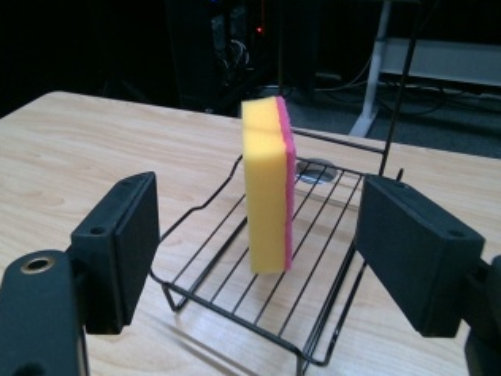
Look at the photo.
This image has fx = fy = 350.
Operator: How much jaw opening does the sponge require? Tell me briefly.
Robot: The sponge measures 2.8 centimeters across.
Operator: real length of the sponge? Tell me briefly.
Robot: The actual length of the sponge is close to 12.4 centimeters.
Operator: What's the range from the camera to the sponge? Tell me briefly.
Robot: In camera coordinates, the sponge has a depth of 20.1 centimeters.
